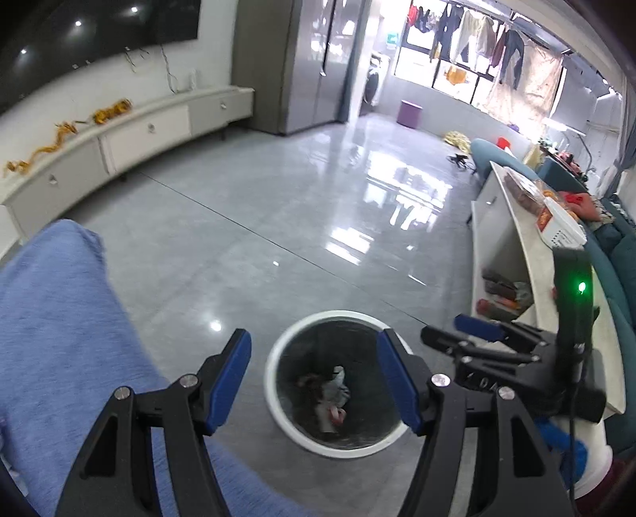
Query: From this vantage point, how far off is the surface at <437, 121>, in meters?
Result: About 2.73 meters
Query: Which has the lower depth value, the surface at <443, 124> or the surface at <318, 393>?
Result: The surface at <318, 393>
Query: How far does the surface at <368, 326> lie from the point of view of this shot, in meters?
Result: About 0.42 meters
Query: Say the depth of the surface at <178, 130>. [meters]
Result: About 1.15 meters
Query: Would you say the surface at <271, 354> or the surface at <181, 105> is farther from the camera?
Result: The surface at <181, 105>
